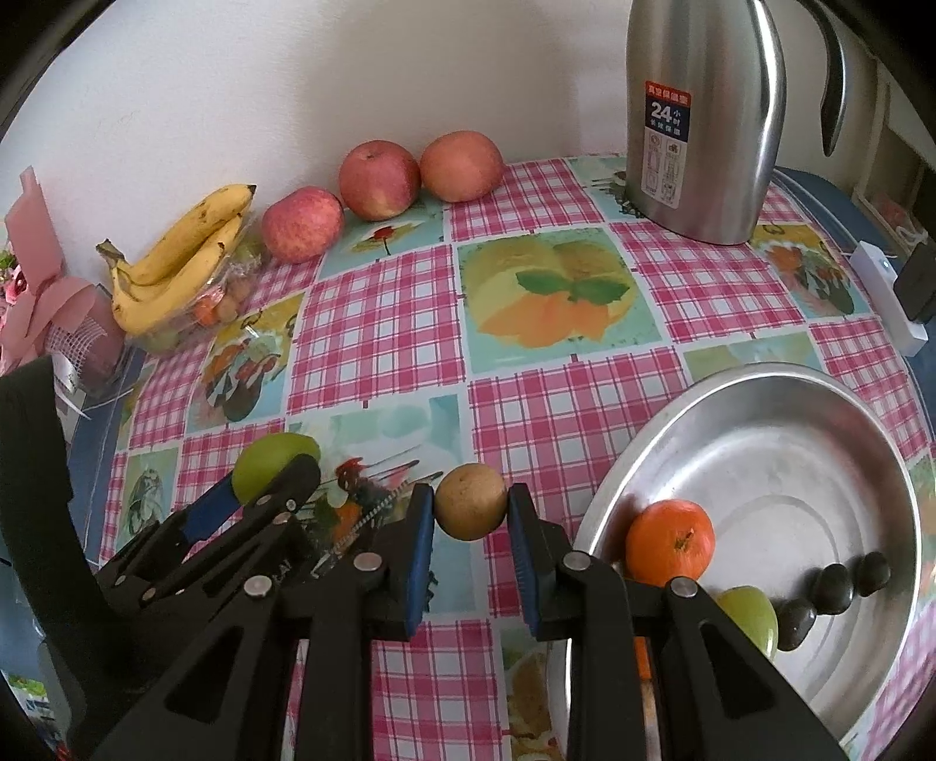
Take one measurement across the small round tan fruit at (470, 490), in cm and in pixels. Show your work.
Physical span ~ 2.6 cm
Opposite edges: (470, 463), (470, 540)
Apparent span = 540 - 463 = 77 px
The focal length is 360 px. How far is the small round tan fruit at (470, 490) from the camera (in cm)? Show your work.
Depth = focal length * physical span / apparent span = 360 * 2.6 / 77 = 12.2 cm
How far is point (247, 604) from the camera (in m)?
0.059
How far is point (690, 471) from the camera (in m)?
0.148
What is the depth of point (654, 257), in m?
0.216
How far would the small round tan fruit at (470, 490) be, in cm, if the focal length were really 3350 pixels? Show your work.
Depth = focal length * physical span / apparent span = 3350 * 2.6 / 77 = 113.1 cm
